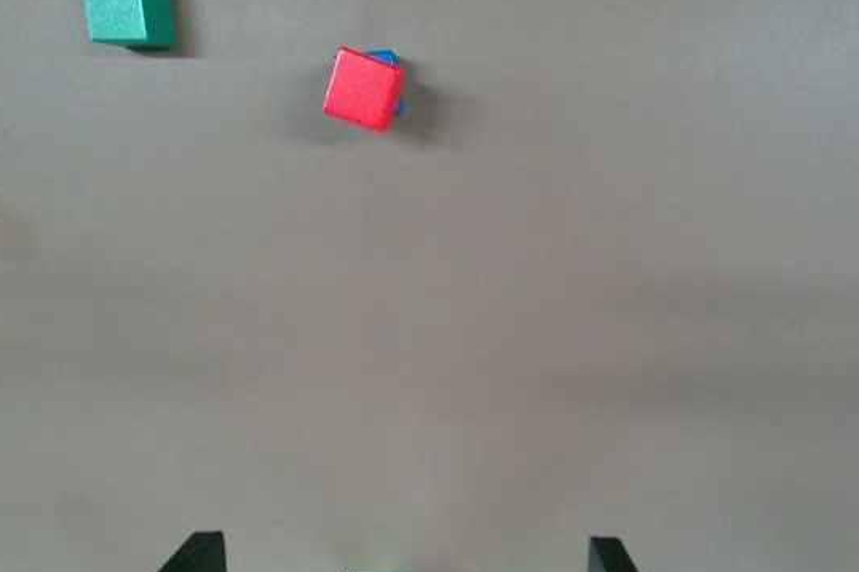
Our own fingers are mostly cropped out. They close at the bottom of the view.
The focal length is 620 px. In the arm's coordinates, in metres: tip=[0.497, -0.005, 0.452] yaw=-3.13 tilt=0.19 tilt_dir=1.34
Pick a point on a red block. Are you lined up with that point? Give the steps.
Red block: at (363, 91)
Where the gripper would land: (459, 249)
Offset right in the image ≈ -0.069 m
Offset up in the image ≈ 0.138 m
Image right, in the arm's axes = (cos(yaw), sin(yaw)) = (cos(-3.13), sin(-3.13)) = (-1.000, -0.012)
Image up, in the arm's axes = (-sin(yaw), cos(yaw)) = (0.012, -1.000)
Move = offset right × image right + offset up × image up = -0.069 × (-1.000, -0.012) + 0.138 × (0.012, -1.000) = (0.071, -0.137) m
New position = tip + move = (0.497, -0.005) + (0.071, -0.137) = (0.568, -0.142) m
Length of the move = √(0.071² + (-0.137)²) = 0.154 m
Lined up (within 0.02 m)? 0.154 ≥ 0.02, so no
